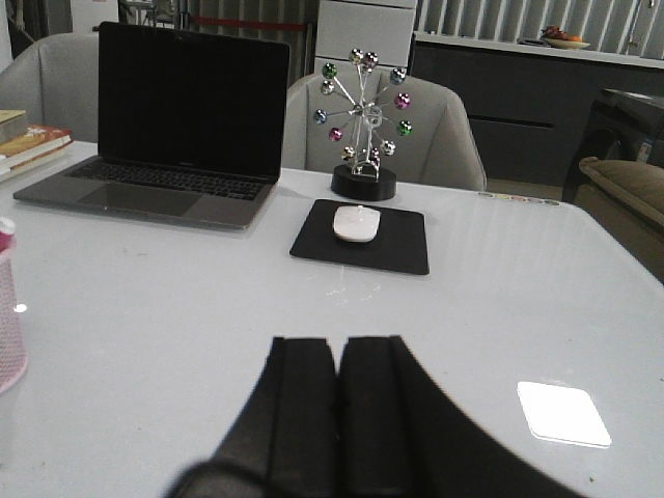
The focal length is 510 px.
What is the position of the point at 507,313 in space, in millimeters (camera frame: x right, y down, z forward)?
(183, 79, 525)

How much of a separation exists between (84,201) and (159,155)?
198 mm

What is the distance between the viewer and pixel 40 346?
408mm

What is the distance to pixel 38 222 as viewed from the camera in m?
0.610

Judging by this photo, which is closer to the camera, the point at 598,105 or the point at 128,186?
the point at 128,186

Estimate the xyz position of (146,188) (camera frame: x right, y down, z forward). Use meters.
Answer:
(-0.255, -0.068, 0.718)

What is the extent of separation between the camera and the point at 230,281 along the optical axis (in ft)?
1.733

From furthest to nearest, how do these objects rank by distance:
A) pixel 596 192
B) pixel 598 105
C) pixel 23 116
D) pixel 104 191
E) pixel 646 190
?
pixel 598 105, pixel 596 192, pixel 646 190, pixel 23 116, pixel 104 191

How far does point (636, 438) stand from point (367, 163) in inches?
21.05

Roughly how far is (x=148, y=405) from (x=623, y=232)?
4.400 ft

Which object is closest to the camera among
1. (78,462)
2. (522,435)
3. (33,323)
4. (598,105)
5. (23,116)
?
(78,462)

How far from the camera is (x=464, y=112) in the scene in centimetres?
101.6

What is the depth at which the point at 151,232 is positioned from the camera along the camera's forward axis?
2.011ft

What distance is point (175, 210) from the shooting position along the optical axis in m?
0.660

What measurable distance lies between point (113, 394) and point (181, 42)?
1.924 feet

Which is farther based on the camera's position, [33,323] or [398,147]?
[398,147]

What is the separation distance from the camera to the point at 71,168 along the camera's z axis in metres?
0.765

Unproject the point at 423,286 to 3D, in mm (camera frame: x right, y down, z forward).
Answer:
(104, 54, 557)

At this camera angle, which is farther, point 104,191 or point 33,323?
point 104,191

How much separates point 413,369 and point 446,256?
0.550 metres

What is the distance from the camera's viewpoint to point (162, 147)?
82.6 centimetres

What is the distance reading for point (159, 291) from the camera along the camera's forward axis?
0.499m
